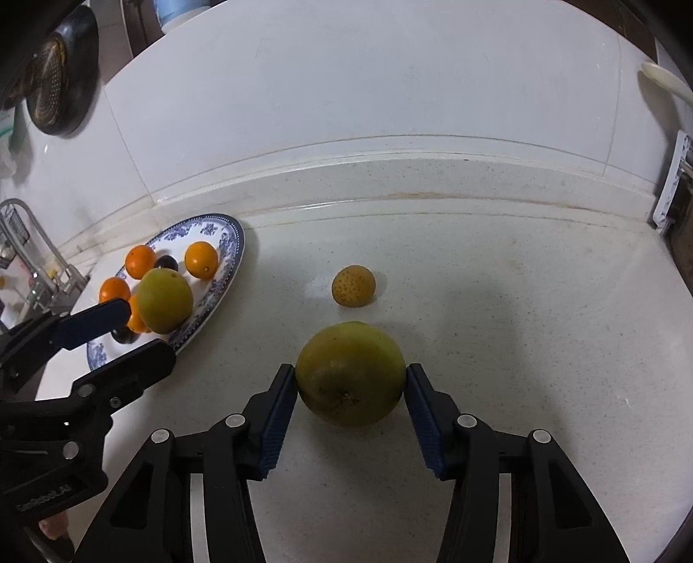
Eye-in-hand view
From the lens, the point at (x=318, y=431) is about 124 mm away.
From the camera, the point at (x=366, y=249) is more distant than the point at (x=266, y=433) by 133 mm.
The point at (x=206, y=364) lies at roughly 158 mm from the camera.
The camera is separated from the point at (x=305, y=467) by 112 mm.
